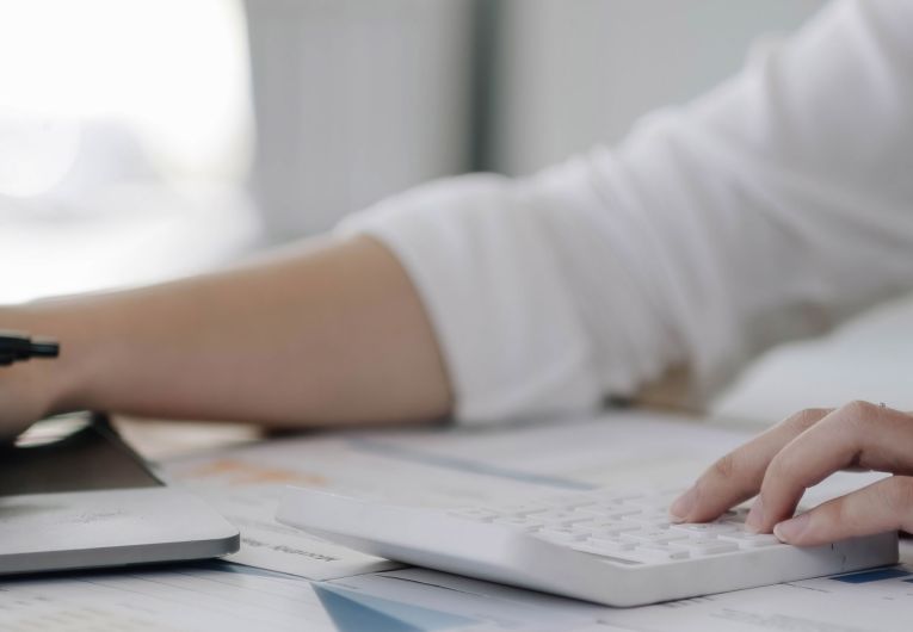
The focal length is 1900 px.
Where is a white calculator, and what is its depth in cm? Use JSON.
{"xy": [581, 545], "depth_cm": 61.0}
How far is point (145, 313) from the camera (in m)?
0.89
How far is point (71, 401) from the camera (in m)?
0.86
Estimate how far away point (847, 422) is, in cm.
63.7
